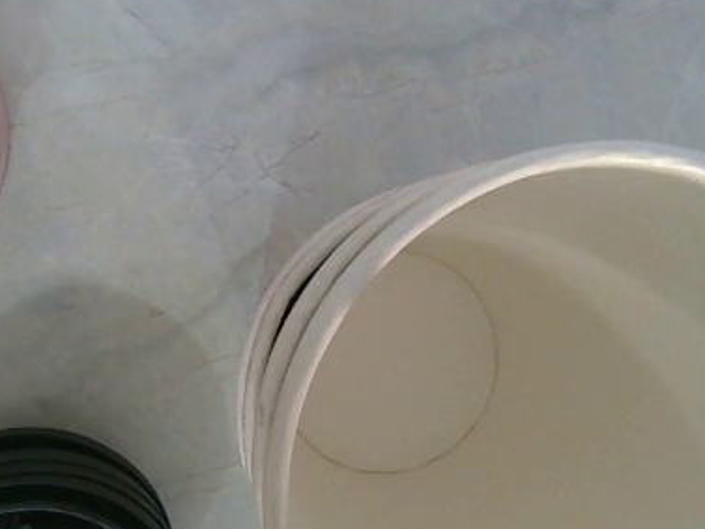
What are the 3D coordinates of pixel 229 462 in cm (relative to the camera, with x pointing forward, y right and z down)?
(24.7, -4.3, 6.9)

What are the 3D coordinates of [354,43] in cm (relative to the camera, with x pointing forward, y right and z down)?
(25.2, 0.0, -7.2)

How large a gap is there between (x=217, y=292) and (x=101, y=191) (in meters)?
0.05

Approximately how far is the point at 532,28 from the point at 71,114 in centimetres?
15.7

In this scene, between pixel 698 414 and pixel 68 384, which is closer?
pixel 698 414

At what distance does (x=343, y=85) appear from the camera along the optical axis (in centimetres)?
25.1

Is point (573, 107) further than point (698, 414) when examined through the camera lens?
Yes

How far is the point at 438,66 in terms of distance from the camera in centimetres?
25.9

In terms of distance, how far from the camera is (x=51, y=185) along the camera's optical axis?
23.0cm

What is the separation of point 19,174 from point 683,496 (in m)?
0.20

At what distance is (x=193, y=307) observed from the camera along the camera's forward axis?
24.2 cm

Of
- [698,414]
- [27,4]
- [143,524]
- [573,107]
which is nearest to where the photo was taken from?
[698,414]

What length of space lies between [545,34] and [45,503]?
21.9cm

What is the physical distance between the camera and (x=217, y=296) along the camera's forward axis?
0.800ft

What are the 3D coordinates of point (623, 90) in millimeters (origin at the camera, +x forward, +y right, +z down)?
(274, 93, -60)

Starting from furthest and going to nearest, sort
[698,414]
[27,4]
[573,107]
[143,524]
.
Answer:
[573,107] > [27,4] > [143,524] > [698,414]

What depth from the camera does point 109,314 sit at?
0.773ft

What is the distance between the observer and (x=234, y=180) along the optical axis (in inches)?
9.60

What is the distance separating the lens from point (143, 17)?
0.24m

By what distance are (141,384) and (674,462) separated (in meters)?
0.16

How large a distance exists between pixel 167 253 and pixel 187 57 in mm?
63

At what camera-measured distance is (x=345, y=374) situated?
0.24 m

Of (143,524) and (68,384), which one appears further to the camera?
(68,384)
